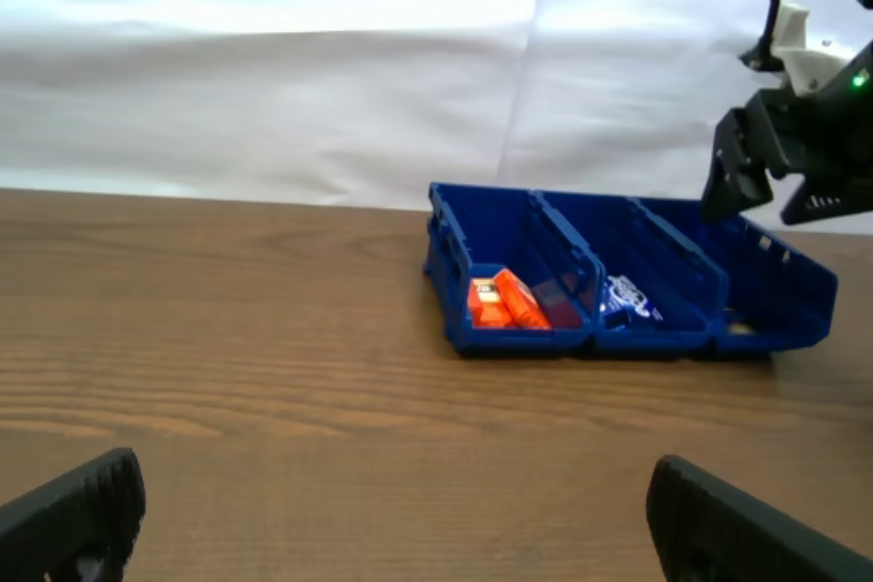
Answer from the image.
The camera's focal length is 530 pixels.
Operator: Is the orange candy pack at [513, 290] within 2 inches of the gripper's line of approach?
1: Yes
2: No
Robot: 2
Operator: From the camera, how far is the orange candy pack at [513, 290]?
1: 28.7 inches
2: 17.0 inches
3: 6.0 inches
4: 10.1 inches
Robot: 2
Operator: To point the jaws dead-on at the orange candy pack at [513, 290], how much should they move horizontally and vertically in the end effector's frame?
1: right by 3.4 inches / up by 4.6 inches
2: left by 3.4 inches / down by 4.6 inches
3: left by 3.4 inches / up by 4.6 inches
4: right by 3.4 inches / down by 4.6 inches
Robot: 4
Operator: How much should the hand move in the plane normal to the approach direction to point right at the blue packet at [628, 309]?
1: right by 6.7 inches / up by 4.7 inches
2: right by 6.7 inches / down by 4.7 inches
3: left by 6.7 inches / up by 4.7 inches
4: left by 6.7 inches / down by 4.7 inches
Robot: 2
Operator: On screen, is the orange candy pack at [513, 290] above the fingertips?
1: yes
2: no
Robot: 1
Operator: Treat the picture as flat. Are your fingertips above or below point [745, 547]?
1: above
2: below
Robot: 1
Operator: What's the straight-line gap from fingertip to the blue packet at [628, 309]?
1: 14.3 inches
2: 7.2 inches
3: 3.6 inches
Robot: 1
